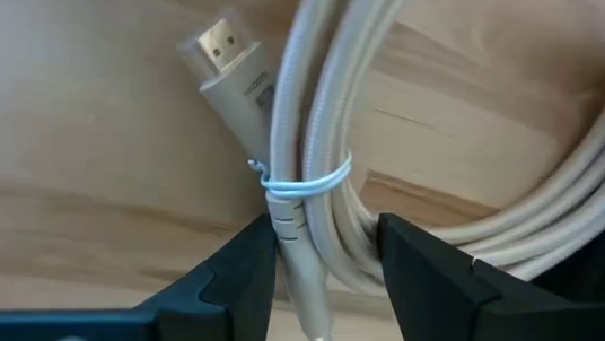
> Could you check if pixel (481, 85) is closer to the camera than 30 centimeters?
yes
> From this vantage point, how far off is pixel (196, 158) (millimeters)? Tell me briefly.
The estimated depth of pixel (196, 158) from the camera is 103 millimeters.
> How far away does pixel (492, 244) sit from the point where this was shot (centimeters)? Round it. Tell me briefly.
From where the picture was taken, pixel (492, 244) is about 13 centimeters away.
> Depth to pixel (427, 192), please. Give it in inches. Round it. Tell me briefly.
Relative to the camera, pixel (427, 192) sits at a depth of 5 inches.
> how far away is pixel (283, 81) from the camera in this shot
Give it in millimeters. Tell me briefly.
Looking through the camera, pixel (283, 81) is about 87 millimeters away.
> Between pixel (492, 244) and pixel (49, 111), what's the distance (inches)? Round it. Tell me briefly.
The distance of pixel (492, 244) from pixel (49, 111) is about 6 inches.
